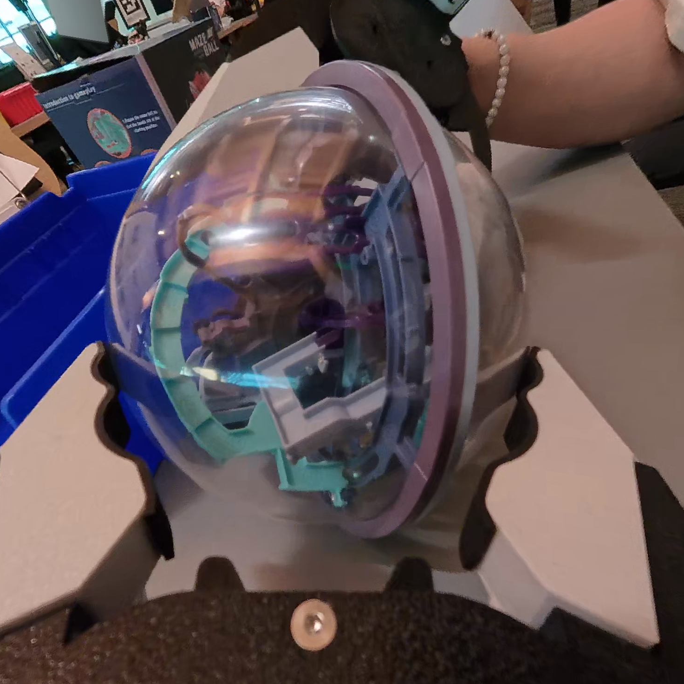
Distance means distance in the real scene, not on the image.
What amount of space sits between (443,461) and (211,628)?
6.5 centimetres

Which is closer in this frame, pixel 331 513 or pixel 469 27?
pixel 331 513

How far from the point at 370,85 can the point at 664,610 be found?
0.130 meters

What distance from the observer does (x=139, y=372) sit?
0.109 meters

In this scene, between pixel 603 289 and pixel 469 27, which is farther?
pixel 469 27

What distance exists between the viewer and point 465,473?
0.593 feet

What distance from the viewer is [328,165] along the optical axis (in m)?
0.108

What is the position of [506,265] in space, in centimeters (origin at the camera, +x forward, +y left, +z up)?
(11.4, -4.7, 2.1)

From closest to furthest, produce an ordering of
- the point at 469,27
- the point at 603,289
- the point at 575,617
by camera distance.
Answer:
the point at 575,617 < the point at 603,289 < the point at 469,27

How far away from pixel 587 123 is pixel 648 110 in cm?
4.7

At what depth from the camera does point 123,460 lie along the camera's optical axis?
0.074 m

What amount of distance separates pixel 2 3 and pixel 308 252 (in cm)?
792.0

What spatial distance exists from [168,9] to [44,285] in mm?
6844

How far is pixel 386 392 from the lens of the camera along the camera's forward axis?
0.316 feet

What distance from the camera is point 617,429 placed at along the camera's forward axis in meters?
0.181

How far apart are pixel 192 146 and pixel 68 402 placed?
8.4 cm

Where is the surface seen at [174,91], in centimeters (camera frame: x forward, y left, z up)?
(43.4, 19.4, 28.1)

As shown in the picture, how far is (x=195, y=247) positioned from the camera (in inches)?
4.17

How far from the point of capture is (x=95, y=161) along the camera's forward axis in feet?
1.591

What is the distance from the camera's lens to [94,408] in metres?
0.087

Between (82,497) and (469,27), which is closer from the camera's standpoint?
(82,497)

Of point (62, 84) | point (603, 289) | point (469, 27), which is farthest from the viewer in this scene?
point (469, 27)

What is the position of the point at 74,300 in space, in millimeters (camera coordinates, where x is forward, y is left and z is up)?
(364, 273, 40)
